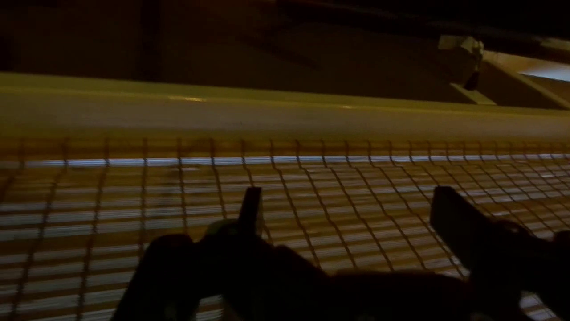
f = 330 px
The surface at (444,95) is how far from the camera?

34 inches

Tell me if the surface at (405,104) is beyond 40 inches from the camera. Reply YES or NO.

NO

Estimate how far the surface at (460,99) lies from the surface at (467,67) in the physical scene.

6 inches

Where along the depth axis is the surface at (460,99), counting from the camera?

34 inches

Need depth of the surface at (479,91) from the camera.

36 inches

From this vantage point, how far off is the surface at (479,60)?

36 inches

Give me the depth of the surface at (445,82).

37 inches

